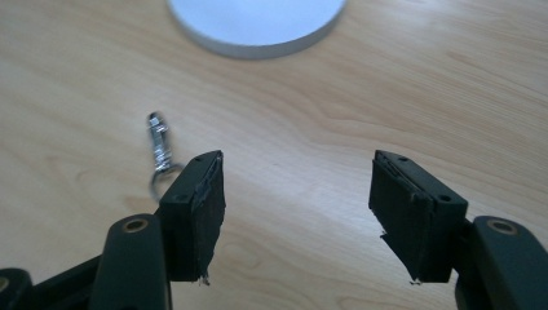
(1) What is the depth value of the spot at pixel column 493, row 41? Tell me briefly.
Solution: 25.1 cm or so.
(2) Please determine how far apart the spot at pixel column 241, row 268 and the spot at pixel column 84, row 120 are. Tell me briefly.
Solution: Straight line: 16.6 cm.
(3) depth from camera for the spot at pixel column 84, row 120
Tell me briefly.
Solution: I'd say 21.9 cm.
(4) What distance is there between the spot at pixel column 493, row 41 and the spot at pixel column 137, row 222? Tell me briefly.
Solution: Roughly 31.8 cm in a straight line.
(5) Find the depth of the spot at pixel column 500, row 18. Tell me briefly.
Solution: Depth: 26.2 cm.
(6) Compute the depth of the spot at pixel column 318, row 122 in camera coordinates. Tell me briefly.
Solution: 21.8 cm or so.
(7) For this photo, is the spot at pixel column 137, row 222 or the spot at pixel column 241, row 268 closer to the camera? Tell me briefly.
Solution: That's the spot at pixel column 137, row 222.
